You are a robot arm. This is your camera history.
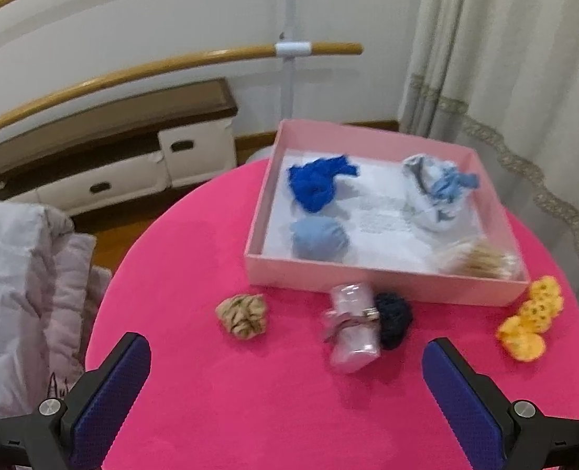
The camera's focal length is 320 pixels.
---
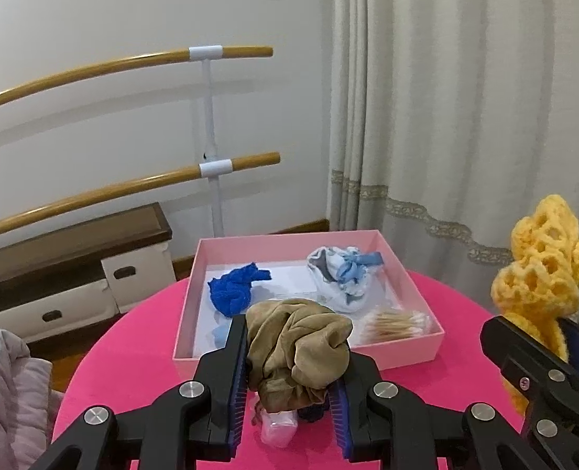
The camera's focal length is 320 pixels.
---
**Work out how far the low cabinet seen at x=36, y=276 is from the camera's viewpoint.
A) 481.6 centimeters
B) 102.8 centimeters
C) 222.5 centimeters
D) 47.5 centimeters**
B

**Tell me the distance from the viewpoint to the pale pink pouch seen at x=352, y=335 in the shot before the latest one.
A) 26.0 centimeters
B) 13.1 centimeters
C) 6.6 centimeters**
A

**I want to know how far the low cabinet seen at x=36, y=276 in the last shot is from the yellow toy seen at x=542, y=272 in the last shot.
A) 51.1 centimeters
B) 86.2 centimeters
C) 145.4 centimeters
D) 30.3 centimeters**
C

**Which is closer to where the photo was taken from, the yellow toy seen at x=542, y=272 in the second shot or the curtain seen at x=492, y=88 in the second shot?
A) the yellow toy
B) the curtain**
A

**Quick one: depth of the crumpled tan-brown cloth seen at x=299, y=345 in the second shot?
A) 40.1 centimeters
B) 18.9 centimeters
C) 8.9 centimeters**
C

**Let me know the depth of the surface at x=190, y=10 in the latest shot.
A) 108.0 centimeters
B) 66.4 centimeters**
A

